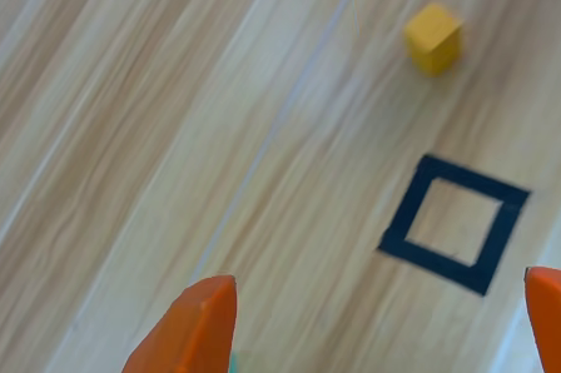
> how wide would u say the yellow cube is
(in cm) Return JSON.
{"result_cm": 5.5}
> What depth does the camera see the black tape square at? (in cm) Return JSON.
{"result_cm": 44.7}
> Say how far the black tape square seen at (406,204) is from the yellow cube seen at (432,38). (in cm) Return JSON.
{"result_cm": 14.9}
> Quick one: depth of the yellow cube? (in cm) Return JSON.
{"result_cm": 43.5}
